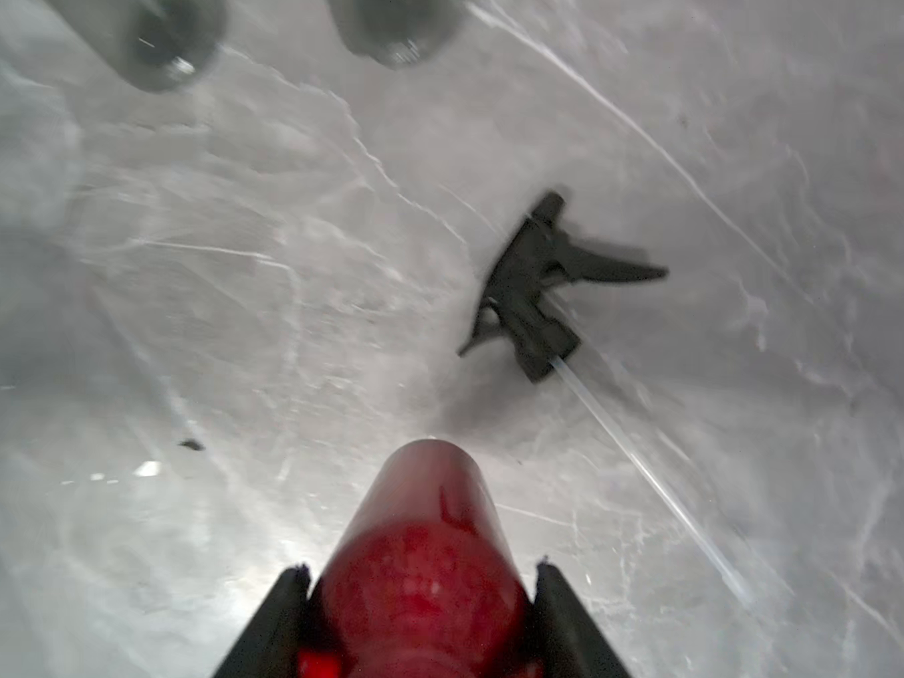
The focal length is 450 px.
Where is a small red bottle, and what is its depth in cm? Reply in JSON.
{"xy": [418, 668], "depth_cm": 6.4}
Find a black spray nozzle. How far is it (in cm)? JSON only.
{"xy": [543, 261], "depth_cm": 23.2}
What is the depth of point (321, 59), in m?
0.283
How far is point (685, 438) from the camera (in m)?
0.224
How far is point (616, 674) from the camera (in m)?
0.062
